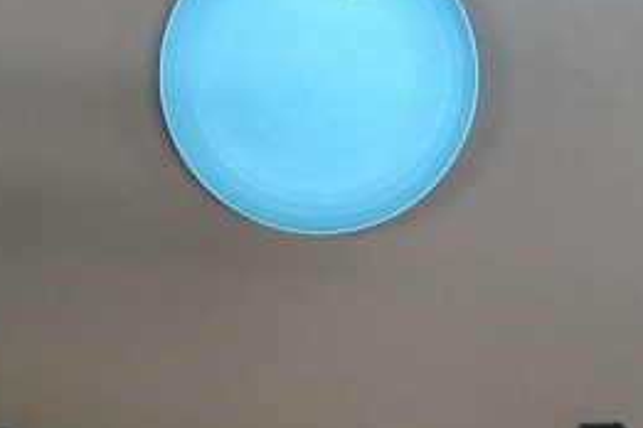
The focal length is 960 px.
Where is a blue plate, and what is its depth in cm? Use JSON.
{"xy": [316, 52], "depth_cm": 61.6}
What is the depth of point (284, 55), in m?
0.616
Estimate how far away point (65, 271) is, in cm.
63.1
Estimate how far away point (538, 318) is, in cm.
64.2
